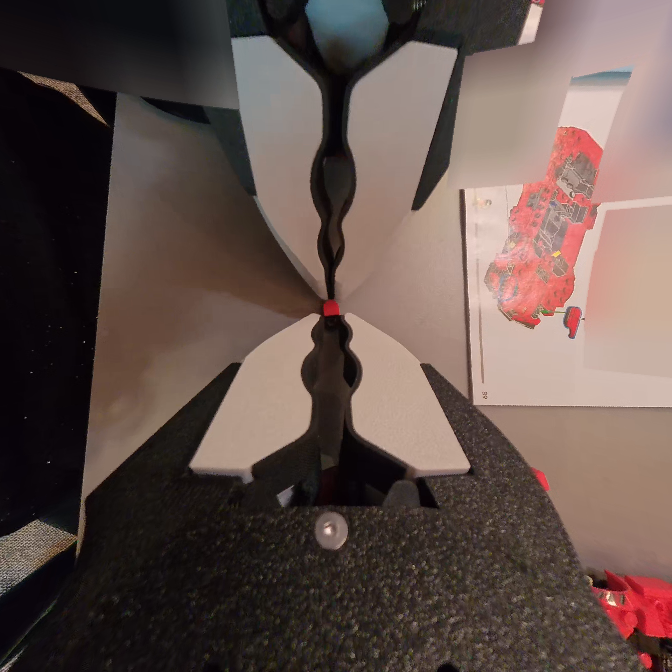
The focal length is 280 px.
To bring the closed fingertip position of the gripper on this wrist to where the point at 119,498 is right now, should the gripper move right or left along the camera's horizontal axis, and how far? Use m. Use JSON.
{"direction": "left", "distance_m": 0.043}

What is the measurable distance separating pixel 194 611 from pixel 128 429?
131mm

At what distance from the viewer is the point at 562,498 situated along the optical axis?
137 millimetres

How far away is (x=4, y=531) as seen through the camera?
8.70 inches

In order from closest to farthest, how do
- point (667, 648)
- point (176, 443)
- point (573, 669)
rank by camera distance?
1. point (573, 669)
2. point (176, 443)
3. point (667, 648)

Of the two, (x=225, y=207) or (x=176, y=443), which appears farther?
(x=225, y=207)

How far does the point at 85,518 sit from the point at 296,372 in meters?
0.139

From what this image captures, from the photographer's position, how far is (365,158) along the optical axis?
91 mm

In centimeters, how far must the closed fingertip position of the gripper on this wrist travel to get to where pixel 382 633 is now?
11.7

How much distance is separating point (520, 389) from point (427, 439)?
100 millimetres

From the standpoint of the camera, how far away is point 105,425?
0.466 ft

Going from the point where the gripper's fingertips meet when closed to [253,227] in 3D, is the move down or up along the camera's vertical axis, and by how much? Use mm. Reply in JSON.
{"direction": "up", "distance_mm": 51}

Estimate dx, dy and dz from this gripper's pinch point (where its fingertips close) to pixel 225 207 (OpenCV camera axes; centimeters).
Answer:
(-5.9, -6.2, 1.0)

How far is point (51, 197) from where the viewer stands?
159 mm

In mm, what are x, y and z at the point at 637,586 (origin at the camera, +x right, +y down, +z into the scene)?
(125, 103, 116)

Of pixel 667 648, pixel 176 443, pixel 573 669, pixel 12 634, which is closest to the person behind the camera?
pixel 573 669

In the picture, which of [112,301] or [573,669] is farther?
[112,301]

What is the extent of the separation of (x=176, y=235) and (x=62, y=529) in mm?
432

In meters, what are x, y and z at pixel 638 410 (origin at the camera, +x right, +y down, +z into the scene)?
(0.151, 0.037, 0.141)

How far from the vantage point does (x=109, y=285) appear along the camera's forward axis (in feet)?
0.493

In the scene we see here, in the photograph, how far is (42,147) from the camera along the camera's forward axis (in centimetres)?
16.2

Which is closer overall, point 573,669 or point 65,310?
point 573,669

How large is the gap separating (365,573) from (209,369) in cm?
12.4

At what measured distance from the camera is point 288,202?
0.341 ft

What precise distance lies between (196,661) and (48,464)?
0.755 feet

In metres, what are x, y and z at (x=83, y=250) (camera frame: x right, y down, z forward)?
(-0.146, -0.050, 0.163)

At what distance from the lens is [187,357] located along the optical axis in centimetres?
14.6
